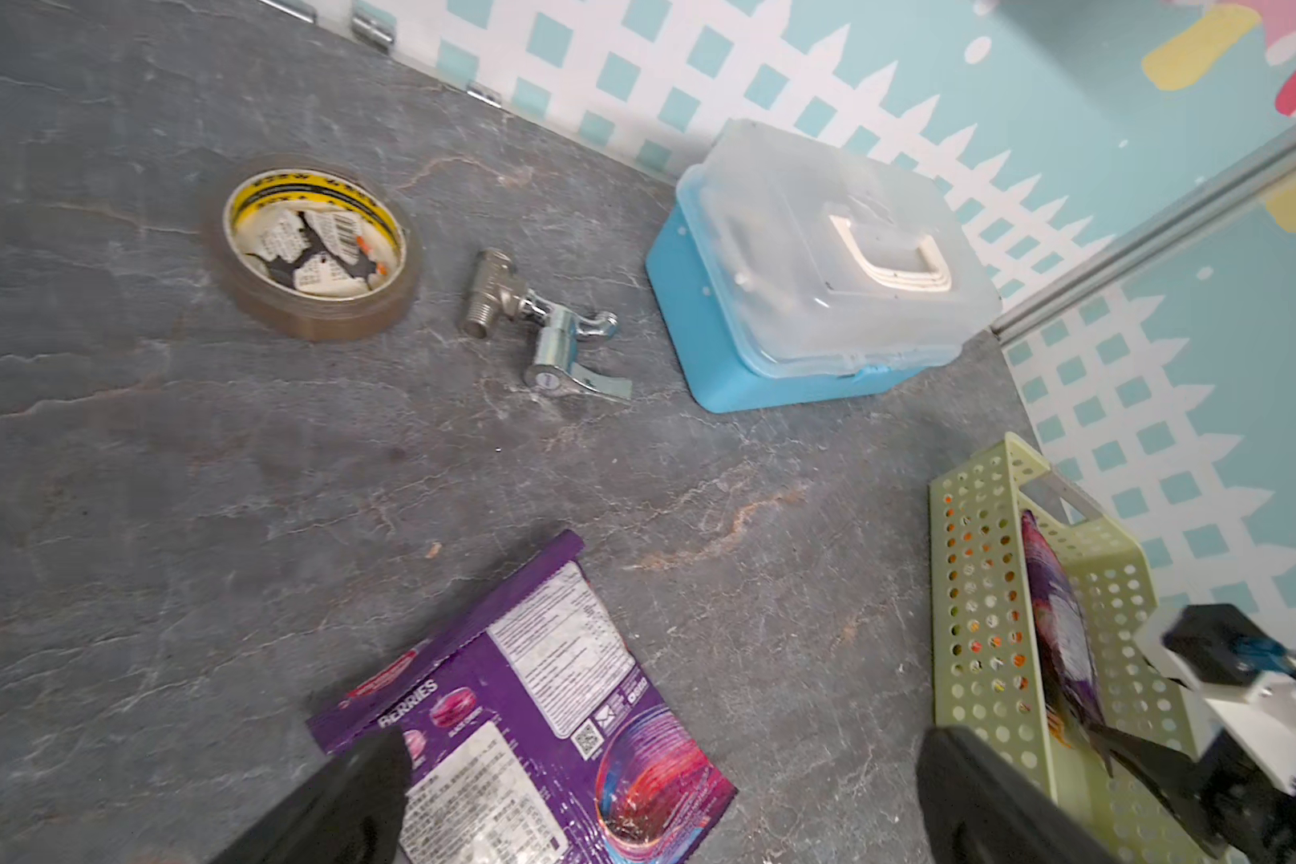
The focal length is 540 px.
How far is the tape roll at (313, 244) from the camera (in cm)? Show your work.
Real size: about 9.6 cm
Edges: (266, 323), (356, 177)
Apparent size = sqrt((356 - 266)^2 + (323 - 177)^2) = 172 px
Distance = focal length * real size / apparent size = 540 * 9.6 / 172 = 30.1 cm
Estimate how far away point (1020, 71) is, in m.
0.485
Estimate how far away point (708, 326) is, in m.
0.372
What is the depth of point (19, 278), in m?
0.231
